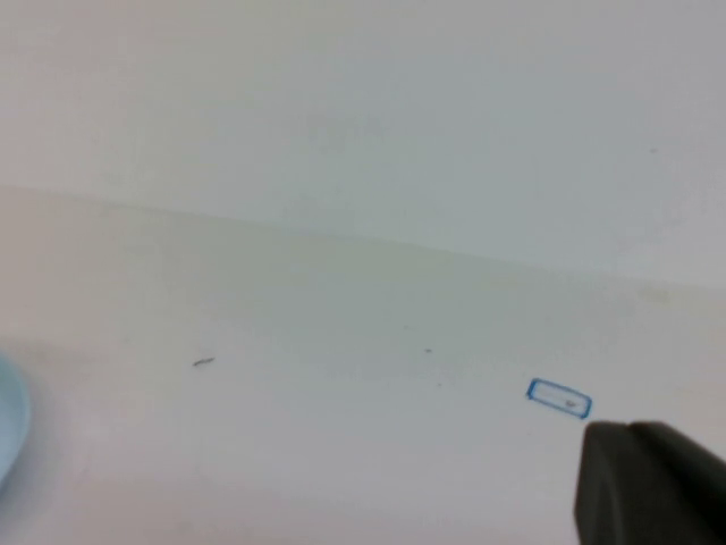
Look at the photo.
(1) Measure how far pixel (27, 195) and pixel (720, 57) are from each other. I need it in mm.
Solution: Approx. 507 mm.
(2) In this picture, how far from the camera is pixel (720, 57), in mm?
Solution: Approx. 443 mm.
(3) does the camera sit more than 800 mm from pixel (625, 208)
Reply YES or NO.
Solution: NO.
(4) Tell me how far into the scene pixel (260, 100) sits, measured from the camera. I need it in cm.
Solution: Approx. 49.5 cm.
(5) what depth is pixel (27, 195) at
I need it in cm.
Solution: Approx. 54.2 cm.
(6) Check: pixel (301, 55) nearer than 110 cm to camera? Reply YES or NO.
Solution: YES.
